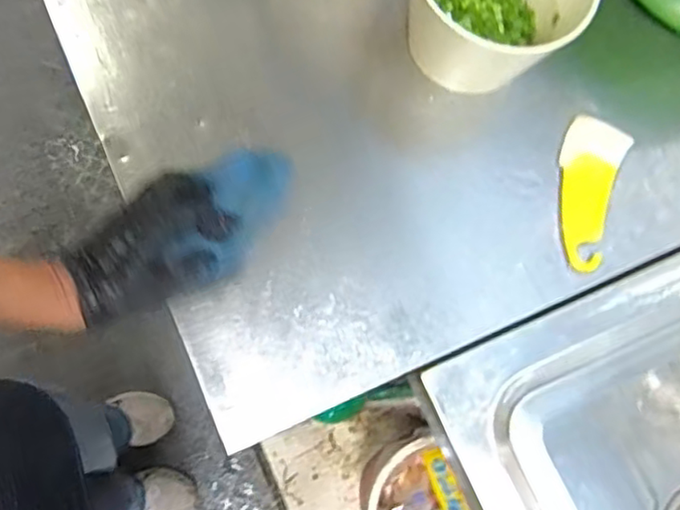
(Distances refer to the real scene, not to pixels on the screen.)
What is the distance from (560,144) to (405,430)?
0.840 meters

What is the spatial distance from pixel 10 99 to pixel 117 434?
0.770 meters

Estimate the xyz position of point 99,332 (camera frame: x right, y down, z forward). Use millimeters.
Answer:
(-483, 155, 1237)

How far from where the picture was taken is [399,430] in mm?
1274

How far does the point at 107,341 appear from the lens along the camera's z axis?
1.230 m

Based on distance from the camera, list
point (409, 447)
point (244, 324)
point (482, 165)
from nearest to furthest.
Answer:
point (244, 324) < point (482, 165) < point (409, 447)

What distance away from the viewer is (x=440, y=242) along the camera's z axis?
21.32 inches

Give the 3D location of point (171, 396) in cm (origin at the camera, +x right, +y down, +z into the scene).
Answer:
(-33.3, 27.8, 123.4)

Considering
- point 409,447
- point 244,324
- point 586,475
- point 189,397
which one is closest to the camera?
point 244,324

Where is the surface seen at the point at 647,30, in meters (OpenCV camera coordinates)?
(0.271, -0.201, 0.592)

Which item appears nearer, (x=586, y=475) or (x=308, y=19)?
(x=308, y=19)

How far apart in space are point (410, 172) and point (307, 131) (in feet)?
0.313

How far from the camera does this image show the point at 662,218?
55.7 centimetres

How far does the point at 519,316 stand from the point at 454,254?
0.232 feet

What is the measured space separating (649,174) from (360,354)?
0.948ft

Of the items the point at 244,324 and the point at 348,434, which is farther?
the point at 348,434

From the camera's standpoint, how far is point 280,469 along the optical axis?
4.146 ft

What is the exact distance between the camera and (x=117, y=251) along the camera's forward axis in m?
0.446

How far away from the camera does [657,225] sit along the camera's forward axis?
21.87 inches

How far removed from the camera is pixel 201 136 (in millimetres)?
532

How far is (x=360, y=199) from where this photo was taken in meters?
0.544

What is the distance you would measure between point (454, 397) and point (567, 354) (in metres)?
0.101

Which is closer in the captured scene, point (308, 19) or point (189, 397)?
point (308, 19)
